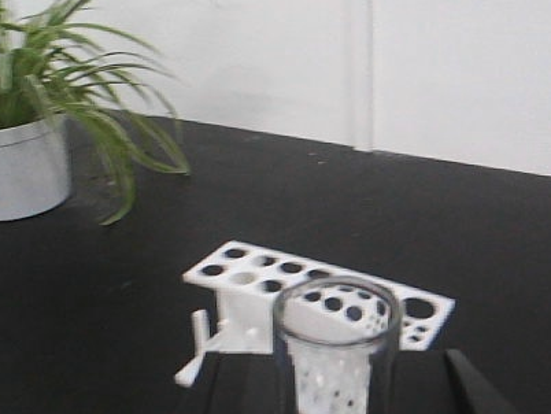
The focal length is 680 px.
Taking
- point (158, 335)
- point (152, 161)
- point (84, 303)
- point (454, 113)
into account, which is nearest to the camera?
point (158, 335)

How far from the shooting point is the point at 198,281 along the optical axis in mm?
595

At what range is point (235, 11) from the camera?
112.9 centimetres

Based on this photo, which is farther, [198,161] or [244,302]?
[198,161]

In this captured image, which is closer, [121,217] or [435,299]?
[435,299]

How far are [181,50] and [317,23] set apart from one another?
278 millimetres

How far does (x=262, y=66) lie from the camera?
1.147 meters

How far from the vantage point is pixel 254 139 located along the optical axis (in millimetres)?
1174

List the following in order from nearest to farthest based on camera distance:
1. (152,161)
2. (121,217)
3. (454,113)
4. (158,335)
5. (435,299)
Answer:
(435,299)
(158,335)
(121,217)
(454,113)
(152,161)

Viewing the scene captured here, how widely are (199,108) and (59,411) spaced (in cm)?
74.9

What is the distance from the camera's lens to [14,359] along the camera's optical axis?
669mm

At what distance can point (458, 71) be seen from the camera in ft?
3.202

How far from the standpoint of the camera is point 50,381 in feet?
2.085

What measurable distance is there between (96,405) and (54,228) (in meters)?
0.367

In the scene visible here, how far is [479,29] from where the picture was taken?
0.937 m

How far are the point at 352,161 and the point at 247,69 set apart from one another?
255 mm

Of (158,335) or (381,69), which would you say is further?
(381,69)

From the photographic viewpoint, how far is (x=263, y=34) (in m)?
1.120

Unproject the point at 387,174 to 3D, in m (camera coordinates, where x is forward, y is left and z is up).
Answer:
(1.006, -0.167, 0.049)

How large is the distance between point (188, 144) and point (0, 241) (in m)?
0.373

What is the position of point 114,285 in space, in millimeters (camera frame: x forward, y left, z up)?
(775, 179, -88)

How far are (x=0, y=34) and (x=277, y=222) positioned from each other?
43.5cm

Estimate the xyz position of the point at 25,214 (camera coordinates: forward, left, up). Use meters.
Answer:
(0.941, 0.333, -0.010)
